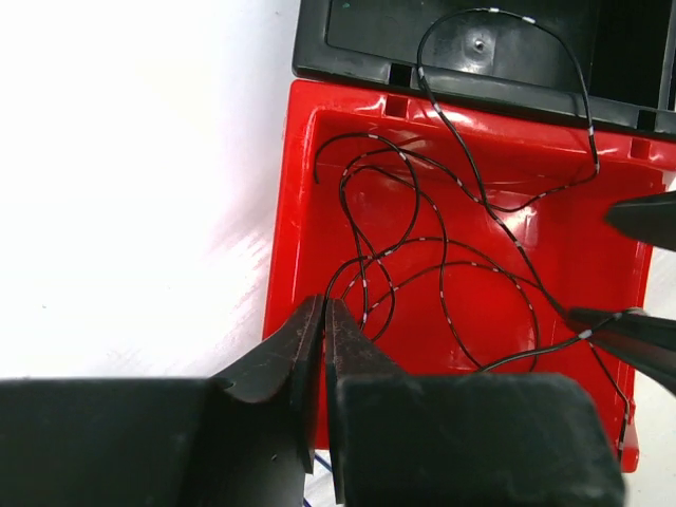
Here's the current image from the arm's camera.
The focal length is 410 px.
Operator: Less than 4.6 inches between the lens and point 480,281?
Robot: no
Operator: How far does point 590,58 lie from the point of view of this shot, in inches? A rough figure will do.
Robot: 8 inches
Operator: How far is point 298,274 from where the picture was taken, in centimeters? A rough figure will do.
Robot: 13 centimeters
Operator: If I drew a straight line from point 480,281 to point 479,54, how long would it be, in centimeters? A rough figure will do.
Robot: 11 centimeters
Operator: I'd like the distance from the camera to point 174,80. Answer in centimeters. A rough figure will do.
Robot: 19 centimeters
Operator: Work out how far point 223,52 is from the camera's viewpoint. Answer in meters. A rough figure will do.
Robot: 0.20 meters
